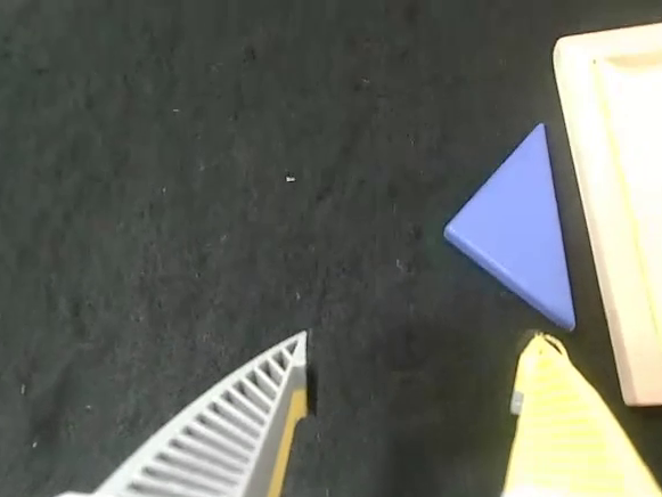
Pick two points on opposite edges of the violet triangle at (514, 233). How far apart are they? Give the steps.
True size ≈ 3.2 cm
Edges: (451, 243), (560, 226)
Apparent size = √((560 − 451)² + (243 − 226)²) = 110 px
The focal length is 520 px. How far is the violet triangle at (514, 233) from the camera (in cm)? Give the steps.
Depth = focal length × true size ÷ apparent size = 520 × 3.2 ÷ 110 = 15.1 cm
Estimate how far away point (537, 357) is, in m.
0.120
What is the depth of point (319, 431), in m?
0.154
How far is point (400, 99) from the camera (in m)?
0.181
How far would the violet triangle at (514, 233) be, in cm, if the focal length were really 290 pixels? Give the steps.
Depth = focal length × true size ÷ apparent size = 290 × 3.2 ÷ 110 = 8.4 cm
